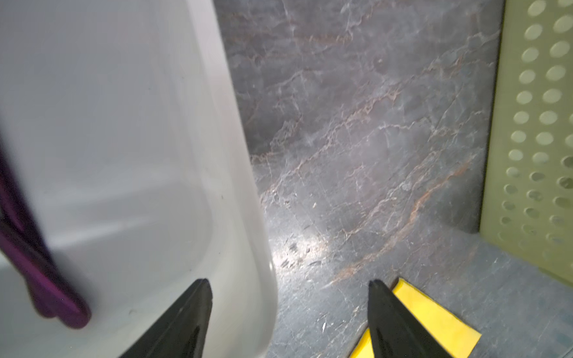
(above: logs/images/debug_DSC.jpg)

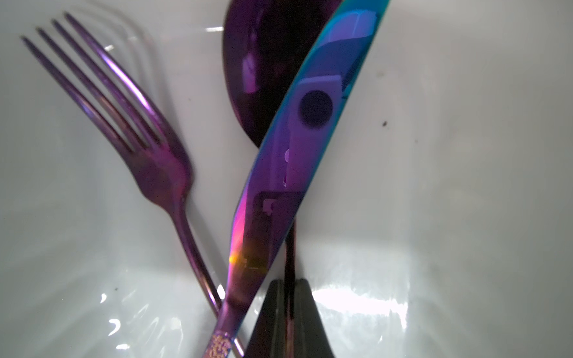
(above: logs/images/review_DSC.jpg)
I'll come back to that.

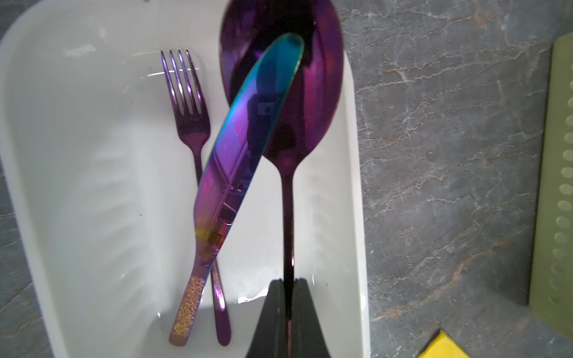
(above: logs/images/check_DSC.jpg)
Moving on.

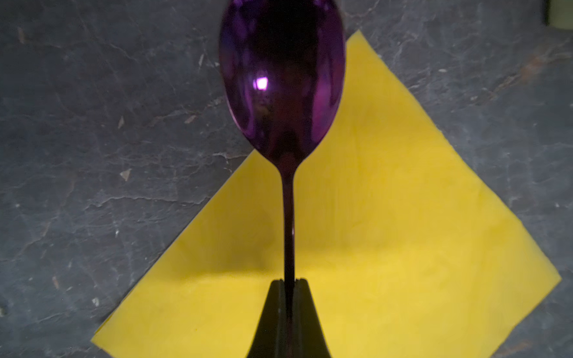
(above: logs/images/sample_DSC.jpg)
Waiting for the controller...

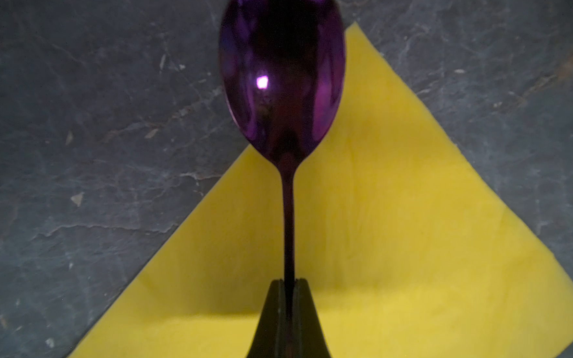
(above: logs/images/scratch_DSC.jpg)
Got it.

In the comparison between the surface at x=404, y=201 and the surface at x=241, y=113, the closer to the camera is the surface at x=241, y=113.
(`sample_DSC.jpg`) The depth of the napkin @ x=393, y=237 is 12.7 cm.
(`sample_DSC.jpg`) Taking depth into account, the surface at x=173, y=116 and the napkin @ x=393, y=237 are 13.5 cm apart.
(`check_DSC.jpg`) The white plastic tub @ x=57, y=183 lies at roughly 12.2 cm from the camera.
